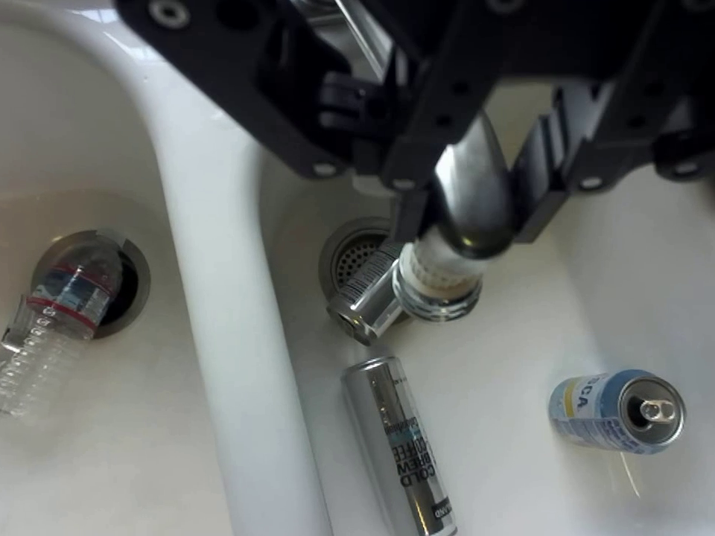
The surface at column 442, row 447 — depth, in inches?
The depth is 14.4 in.
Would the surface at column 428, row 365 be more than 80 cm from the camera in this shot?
No
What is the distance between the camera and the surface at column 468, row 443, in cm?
Roughly 36.9 cm from the viewpoint.
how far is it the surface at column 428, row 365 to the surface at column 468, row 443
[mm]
Close to 58 mm.
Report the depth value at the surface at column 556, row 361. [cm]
That's 39.0 cm.
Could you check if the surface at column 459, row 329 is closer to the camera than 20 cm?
No
